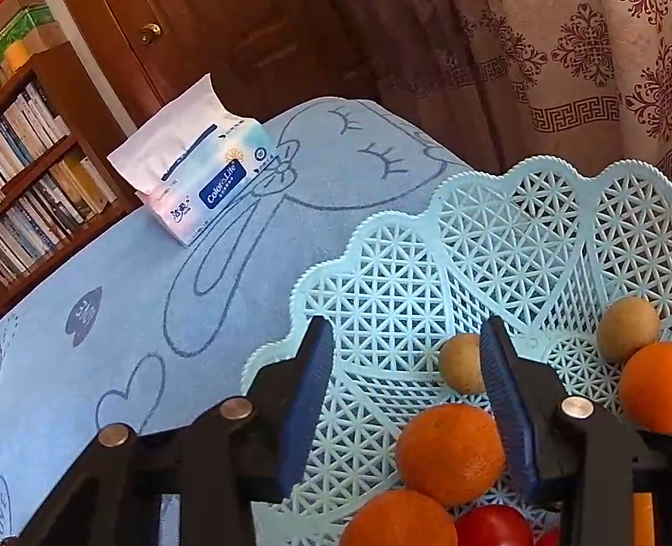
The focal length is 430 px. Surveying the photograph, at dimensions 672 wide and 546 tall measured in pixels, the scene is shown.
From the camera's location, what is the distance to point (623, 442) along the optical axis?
0.059m

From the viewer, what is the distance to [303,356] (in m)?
0.103

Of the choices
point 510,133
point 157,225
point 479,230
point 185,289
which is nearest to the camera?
point 479,230

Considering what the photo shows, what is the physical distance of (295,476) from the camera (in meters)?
0.078

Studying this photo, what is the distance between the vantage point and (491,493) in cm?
13.5

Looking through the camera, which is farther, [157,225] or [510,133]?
[510,133]

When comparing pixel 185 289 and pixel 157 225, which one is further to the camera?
pixel 157 225

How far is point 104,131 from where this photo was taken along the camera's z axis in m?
1.123

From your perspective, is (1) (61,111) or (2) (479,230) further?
(1) (61,111)

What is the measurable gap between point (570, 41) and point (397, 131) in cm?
41.8

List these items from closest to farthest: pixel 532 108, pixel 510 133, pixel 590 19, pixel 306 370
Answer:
pixel 306 370 < pixel 590 19 < pixel 532 108 < pixel 510 133

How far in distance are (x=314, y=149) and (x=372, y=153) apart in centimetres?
6.6

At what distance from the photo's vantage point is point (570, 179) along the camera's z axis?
0.530 ft

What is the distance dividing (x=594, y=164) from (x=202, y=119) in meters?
0.659

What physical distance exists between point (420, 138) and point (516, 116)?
0.686 metres

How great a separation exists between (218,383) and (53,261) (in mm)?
1364

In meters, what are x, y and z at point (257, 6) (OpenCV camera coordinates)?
(-0.266, -0.782, 1.084)

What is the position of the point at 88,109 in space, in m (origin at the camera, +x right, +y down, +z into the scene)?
(-0.779, -0.460, 1.074)

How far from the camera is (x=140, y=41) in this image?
107.8 centimetres

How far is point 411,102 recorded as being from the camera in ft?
3.156

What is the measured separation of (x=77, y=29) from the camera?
100.3 cm

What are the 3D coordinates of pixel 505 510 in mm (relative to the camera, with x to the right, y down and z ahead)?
(52, 81, 118)

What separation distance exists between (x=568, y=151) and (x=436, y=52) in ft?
1.292
